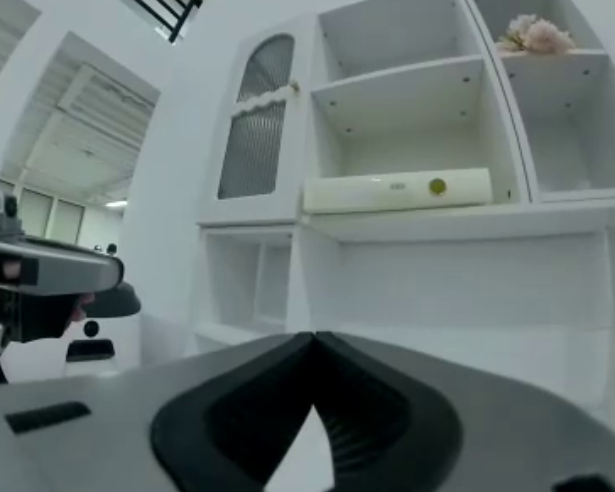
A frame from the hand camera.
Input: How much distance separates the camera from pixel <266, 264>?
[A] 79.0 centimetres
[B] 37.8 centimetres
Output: A
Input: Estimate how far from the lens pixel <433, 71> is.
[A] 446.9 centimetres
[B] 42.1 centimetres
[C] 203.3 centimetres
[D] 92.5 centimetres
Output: B
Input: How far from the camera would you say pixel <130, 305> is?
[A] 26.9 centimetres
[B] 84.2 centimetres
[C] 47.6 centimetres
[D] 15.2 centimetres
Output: B
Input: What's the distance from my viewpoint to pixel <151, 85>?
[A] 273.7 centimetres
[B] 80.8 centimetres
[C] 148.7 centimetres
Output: C
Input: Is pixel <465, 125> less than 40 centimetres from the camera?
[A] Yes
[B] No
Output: B
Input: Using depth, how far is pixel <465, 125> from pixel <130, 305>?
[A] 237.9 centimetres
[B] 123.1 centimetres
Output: B
